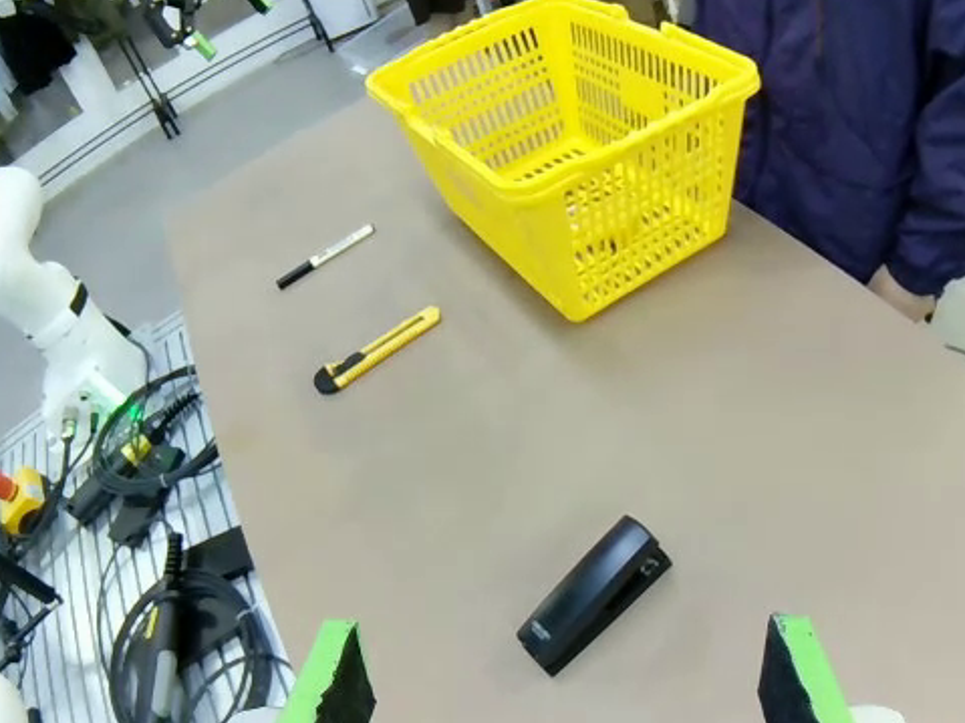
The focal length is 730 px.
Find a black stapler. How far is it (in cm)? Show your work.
Position in the image: (623, 564)
Edges: (531, 656), (651, 536)
Apparent size = sqrt((651 - 531)**2 + (656 - 536)**2) = 170 px
Physical size ~ 11.3 cm
Depth = focal length * physical size / apparent size = 730 * 11.3 / 170 = 48.5 cm
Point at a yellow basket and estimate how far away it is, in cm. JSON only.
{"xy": [575, 131], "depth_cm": 85.9}
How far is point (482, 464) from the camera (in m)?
0.609
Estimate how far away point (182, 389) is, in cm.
97.8
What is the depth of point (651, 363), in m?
0.636
